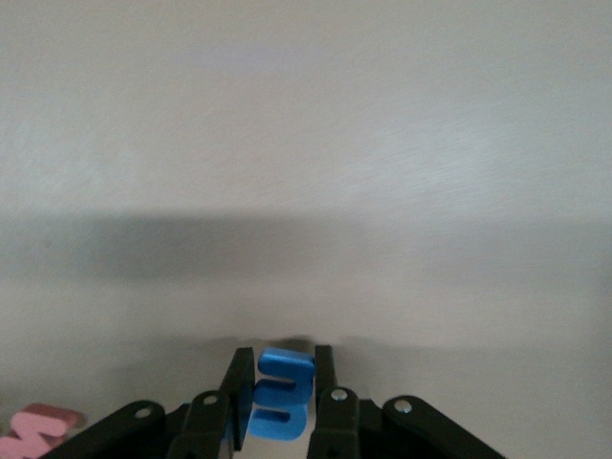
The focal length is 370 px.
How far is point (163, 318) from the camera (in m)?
0.171
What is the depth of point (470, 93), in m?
0.165
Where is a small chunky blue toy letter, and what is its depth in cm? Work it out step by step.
Location: (278, 394)
Endpoints: (275, 439), (290, 350)
Size in pixels = sqrt((290 - 275)^2 + (439 - 350)^2) = 90 px
Real size ≈ 3.5 cm
Depth = focal length * real size / size in pixels = 370 * 3.5 / 90 = 14.4 cm
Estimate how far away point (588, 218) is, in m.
0.168
